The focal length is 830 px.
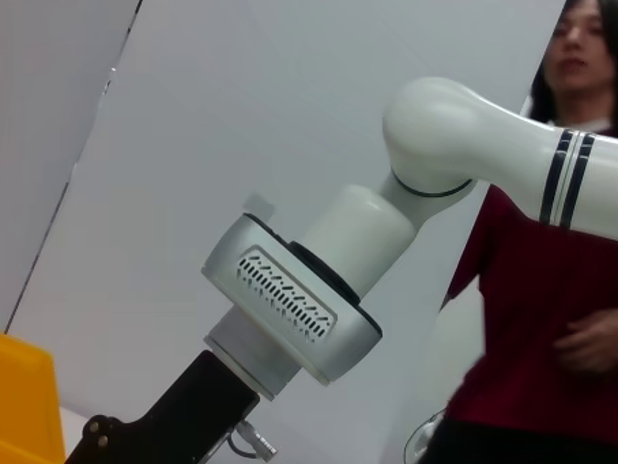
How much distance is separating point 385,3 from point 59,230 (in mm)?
409

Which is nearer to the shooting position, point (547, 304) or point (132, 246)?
point (132, 246)

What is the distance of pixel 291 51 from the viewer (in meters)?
0.852

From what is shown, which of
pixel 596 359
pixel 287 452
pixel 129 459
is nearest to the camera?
pixel 129 459

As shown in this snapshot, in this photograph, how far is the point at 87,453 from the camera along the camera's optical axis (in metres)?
0.498

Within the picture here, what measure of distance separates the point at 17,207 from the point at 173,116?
7.34 inches

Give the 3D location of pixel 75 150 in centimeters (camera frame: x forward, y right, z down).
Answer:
(85.0, -24.1, -8.5)

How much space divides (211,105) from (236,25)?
0.088 m

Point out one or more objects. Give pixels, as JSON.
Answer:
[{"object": "red shirt", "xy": [538, 350]}]

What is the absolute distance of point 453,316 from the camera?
2560mm

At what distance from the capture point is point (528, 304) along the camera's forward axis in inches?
47.92

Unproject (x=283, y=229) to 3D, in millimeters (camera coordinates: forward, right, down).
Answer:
(838, -25, -3)

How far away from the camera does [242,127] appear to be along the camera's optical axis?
848mm

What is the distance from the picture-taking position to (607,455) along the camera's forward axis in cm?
114.4

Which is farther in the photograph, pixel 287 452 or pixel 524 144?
pixel 287 452

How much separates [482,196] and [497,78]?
120 millimetres

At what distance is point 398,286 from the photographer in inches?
32.48

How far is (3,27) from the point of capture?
0.842 metres
